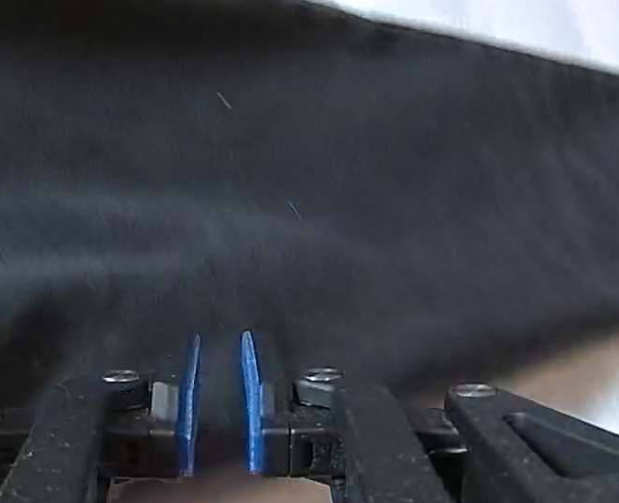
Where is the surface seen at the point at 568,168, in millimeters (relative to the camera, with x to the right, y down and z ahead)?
(165, -49, 423)

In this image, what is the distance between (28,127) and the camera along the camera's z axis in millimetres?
253

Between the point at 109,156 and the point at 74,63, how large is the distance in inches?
1.79

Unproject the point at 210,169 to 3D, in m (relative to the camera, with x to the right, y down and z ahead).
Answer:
(-0.042, -0.035, 0.294)

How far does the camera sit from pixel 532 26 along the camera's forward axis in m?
0.532

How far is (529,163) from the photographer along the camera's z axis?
40.5 centimetres

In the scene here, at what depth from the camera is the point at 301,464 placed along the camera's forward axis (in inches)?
4.20

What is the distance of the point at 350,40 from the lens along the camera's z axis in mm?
373

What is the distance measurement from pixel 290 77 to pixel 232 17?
42 mm

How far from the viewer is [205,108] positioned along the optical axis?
0.308 metres

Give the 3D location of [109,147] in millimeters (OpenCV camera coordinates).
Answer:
(-80, -41, 272)

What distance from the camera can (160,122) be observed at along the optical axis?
11.51 inches

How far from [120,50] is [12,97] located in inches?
2.22

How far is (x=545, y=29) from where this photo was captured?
1.767 ft

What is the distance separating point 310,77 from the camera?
1.142ft
